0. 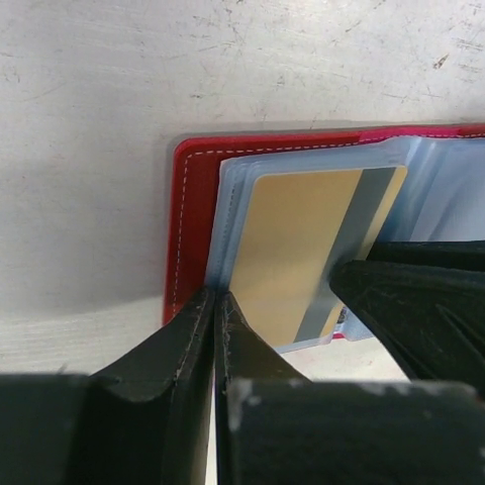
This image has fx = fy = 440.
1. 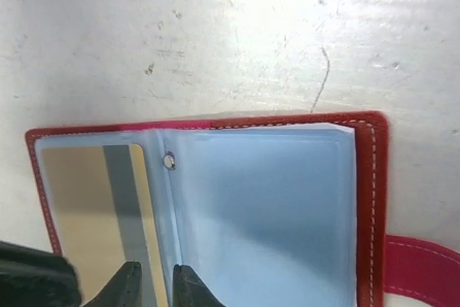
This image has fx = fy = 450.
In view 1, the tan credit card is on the left.
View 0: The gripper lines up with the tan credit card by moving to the right.
